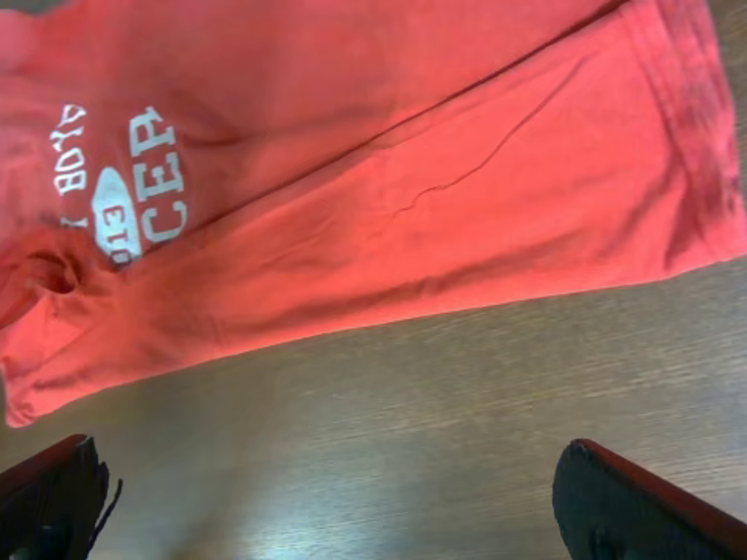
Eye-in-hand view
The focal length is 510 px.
**Question:** Quick one: lateral offset from the jaws to the T-shirt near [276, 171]? Measure in mm. Answer in a sentence.
**Answer:** Centering the tool tip on the T-shirt calls for a sideways translation of 41 millimeters to the left.

**Question:** What is the depth gap between the gripper fingertips and the T-shirt, along the approach direction only? Measure in mm. Answer in a sentence.
**Answer:** Moving straight along its axis, the tool tip reaches the level of the T-shirt after 299 millimeters.

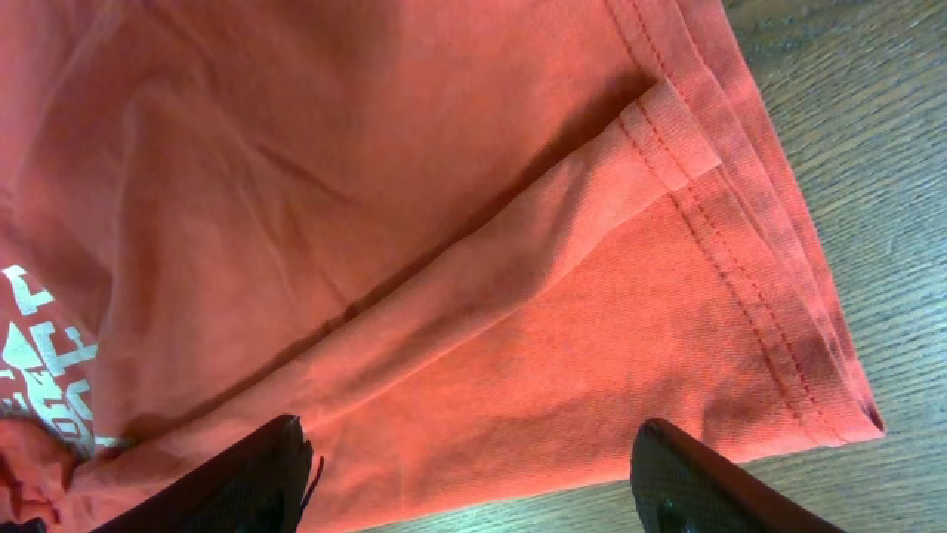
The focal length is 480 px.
**Question:** Quick one: lateral offset from the jaws to the T-shirt near [419, 222]? Measure in mm. Answer in a sentence.
**Answer:** Centering the tool tip on the T-shirt near [419, 222] calls for a sideways translation of 19 millimeters to the left.

**Question:** What is the depth gap between the gripper fingertips and the T-shirt near [419, 222], along the approach direction only? Measure in mm. Answer in a sentence.
**Answer:** Moving straight along its axis, the tool tip reaches the level of the T-shirt near [419, 222] after 94 millimeters.

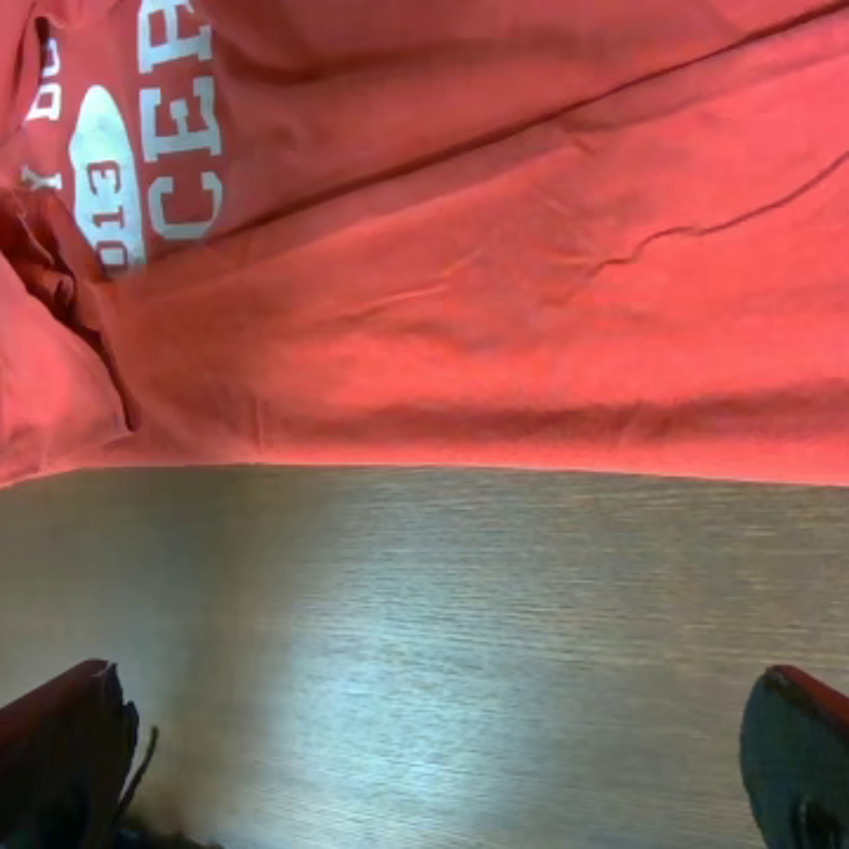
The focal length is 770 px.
**Question:** Quick one: lateral offset from the jaws to the T-shirt near [744, 239]? Measure in mm. Answer in a sentence.
**Answer:** Centering the tool tip on the T-shirt near [744, 239] calls for a sideways translation of 90 millimeters to the right.

**Question:** What is the depth gap between the gripper fingertips and the T-shirt near [744, 239], along the approach direction only? Measure in mm. Answer in a sentence.
**Answer:** Moving straight along its axis, the tool tip reaches the level of the T-shirt near [744, 239] after 157 millimeters.

